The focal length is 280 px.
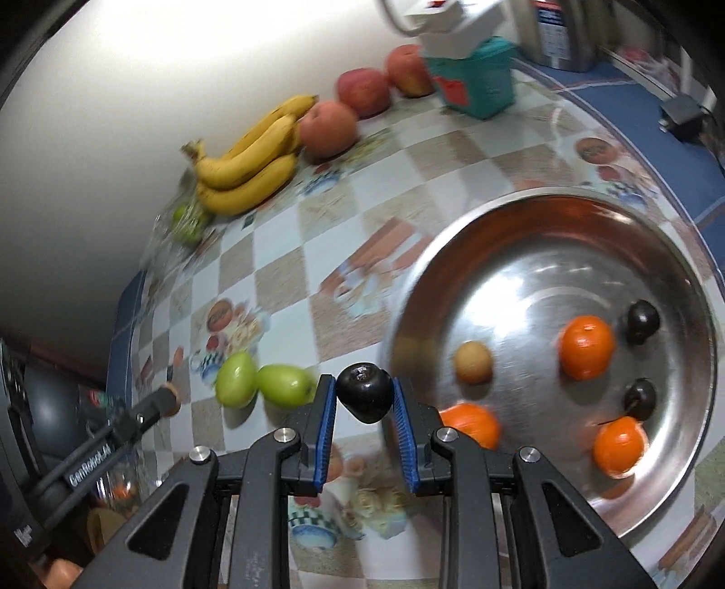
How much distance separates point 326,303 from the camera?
233 mm

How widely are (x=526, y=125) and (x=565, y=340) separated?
0.225m

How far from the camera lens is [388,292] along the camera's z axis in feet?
0.693

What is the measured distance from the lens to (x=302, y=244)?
0.888 ft

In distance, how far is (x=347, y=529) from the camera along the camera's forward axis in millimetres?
161

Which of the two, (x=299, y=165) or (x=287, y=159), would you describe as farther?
(x=299, y=165)

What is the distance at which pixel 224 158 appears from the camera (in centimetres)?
31.3

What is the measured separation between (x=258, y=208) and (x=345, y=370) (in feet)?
0.987

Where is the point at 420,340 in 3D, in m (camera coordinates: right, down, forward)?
(0.037, 0.018, 0.172)

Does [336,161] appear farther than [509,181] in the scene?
Yes

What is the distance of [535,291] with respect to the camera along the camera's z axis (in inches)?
6.32

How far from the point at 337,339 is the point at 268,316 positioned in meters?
0.085

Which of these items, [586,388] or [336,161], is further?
[336,161]

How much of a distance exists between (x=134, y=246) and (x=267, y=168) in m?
0.466

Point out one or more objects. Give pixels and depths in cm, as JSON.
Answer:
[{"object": "dark plum", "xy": [364, 392], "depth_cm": 11.1}, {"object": "oranges", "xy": [587, 347], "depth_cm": 11.1}]

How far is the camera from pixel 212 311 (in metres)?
0.310

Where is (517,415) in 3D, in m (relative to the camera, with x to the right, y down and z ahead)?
(0.096, 0.064, 0.143)

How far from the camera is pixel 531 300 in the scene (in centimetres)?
16.0
